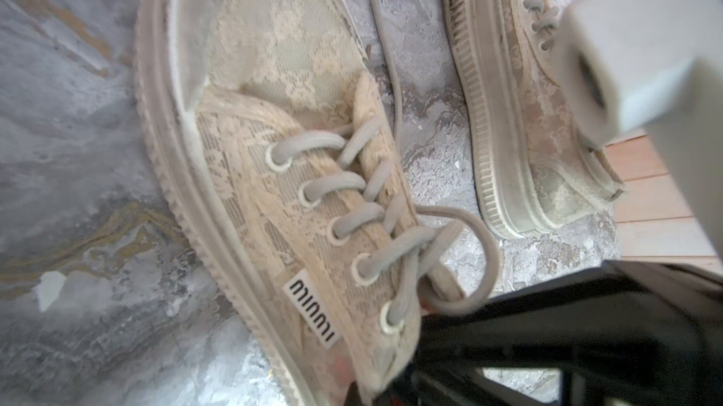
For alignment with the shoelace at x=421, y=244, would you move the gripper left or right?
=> right
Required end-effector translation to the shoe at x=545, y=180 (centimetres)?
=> right 12.5 cm, then up 3.1 cm, then forward 12.9 cm
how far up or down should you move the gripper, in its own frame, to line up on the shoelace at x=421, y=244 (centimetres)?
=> up 4.4 cm
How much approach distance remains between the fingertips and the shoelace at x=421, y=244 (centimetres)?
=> 1.7 cm
